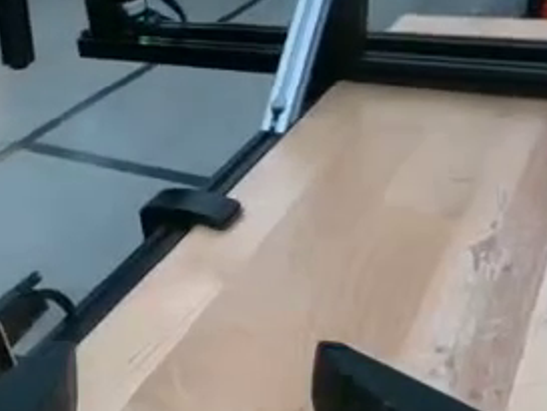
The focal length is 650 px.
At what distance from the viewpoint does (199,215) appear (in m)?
0.389

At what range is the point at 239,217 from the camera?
1.304 feet

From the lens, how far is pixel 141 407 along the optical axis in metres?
0.268

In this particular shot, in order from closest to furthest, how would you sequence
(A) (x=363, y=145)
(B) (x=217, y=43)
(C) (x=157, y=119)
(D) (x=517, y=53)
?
(A) (x=363, y=145), (D) (x=517, y=53), (B) (x=217, y=43), (C) (x=157, y=119)

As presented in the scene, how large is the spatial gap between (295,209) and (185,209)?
6.6 centimetres

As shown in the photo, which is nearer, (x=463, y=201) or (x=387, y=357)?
(x=387, y=357)

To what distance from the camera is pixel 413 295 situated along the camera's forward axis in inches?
13.14

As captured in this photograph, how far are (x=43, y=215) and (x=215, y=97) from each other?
100.2cm

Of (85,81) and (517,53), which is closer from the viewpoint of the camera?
(517,53)

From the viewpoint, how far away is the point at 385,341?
0.306 metres

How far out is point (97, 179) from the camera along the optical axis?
2176 millimetres

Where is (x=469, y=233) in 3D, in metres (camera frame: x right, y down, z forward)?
(0.102, 0.016, 0.378)

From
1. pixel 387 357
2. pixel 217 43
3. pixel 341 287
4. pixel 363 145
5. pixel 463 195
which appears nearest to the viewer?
pixel 387 357

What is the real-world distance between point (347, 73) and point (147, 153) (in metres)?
1.837

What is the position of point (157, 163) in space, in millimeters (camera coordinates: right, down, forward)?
(-409, -148, 2247)

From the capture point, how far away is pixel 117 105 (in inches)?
107.37

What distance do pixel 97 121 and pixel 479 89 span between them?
2.242m

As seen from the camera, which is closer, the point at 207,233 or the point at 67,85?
the point at 207,233

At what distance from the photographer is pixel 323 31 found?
0.555 meters

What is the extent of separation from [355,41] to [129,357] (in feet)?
1.186

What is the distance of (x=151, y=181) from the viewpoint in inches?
84.93

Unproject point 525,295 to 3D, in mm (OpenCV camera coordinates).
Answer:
(115, 43, 334)

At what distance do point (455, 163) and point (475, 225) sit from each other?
71mm
